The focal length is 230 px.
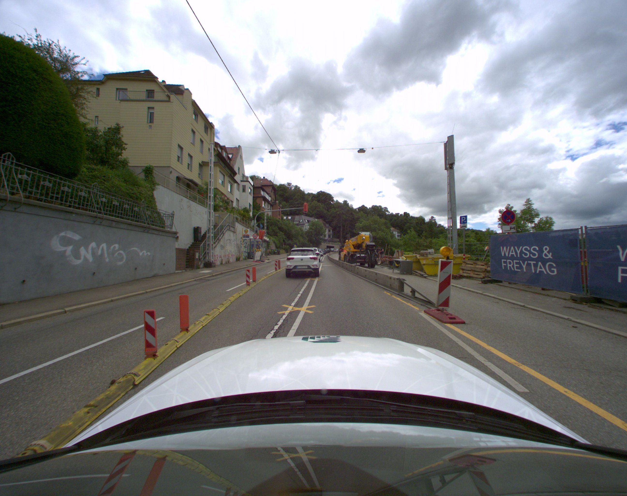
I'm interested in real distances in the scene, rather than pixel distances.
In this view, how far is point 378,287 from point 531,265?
5004 mm

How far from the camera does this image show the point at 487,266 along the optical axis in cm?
1081

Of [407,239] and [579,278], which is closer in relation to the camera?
[579,278]

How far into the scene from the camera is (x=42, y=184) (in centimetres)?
787

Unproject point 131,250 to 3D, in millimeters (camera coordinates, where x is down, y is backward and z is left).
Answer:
(178, -10561, 8394)

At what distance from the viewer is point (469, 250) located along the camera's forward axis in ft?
57.0

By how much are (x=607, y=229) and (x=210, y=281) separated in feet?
45.2

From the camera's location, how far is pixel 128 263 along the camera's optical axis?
1034cm

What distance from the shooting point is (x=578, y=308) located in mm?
5741

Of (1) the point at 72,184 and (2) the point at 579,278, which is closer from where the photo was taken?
(2) the point at 579,278

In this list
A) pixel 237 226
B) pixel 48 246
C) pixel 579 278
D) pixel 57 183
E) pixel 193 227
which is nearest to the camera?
pixel 579 278

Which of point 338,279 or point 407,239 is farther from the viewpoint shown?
point 407,239

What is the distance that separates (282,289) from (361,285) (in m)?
3.17

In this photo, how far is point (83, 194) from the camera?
28.1 feet

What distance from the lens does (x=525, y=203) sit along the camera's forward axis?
40.1 ft

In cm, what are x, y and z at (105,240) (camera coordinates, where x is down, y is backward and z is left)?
(-22, -918, 833)

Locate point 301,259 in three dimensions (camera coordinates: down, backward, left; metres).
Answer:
(0.59, -11.18, 0.77)

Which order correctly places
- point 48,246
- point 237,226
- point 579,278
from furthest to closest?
1. point 237,226
2. point 48,246
3. point 579,278

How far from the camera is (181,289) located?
943 cm

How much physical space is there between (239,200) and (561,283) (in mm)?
49466

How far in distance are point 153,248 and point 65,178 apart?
459 cm

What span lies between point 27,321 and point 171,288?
4430mm

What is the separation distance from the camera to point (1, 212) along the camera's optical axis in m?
6.24
